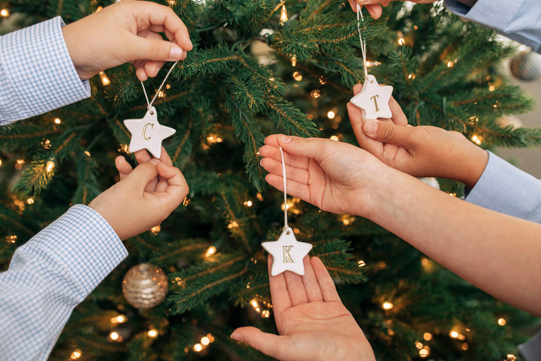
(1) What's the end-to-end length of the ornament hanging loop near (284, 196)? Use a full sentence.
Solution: Based on the photo, the length of the ornament hanging loop near (284, 196) is estimated at 9.7 cm.
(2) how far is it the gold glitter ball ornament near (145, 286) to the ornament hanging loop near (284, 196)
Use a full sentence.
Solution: The direct distance between the gold glitter ball ornament near (145, 286) and the ornament hanging loop near (284, 196) works out to 20.3 cm.
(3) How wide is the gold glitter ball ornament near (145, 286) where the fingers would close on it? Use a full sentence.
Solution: The span of the gold glitter ball ornament near (145, 286) from edge to edge is 5.8 cm.
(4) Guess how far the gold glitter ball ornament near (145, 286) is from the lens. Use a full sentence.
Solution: In camera coordinates, the gold glitter ball ornament near (145, 286) has a depth of 45.5 cm.
